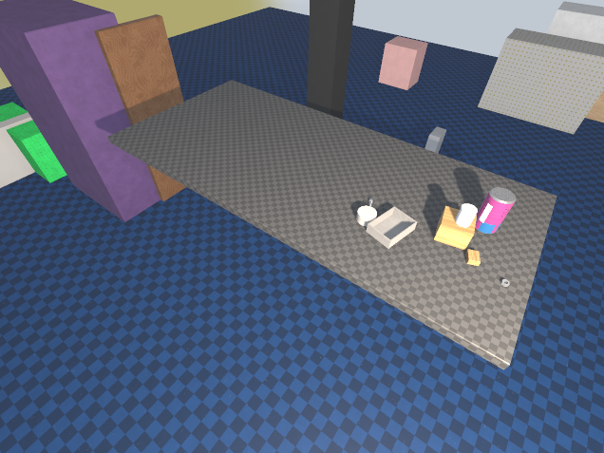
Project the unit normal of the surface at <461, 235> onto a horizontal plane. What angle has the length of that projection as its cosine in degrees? 1 degree
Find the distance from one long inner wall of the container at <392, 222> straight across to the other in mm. 75 millimetres
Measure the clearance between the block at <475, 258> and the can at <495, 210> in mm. 89 millimetres
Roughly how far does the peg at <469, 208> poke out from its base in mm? 48 millimetres
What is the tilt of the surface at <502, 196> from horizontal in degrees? 2 degrees
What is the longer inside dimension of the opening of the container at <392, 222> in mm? 107 millimetres
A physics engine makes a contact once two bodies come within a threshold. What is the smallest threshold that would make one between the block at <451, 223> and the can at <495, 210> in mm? 23 millimetres
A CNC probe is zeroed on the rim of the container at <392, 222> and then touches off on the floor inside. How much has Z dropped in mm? 28 millimetres
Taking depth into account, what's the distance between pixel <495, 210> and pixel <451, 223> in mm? 121 millimetres
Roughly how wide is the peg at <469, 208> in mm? 40 millimetres
